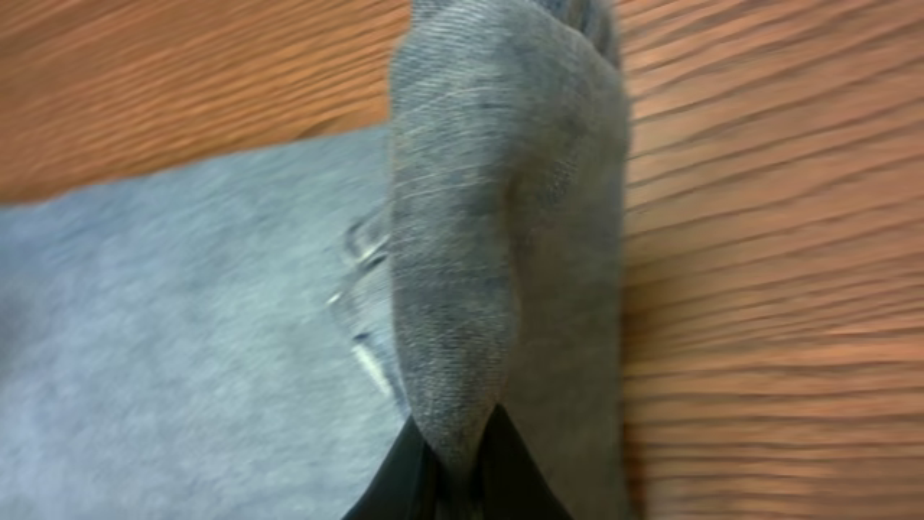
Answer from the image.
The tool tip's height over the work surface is 0.09 meters.
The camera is 0.18 meters above the work surface.
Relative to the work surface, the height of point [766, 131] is 0.00 meters.
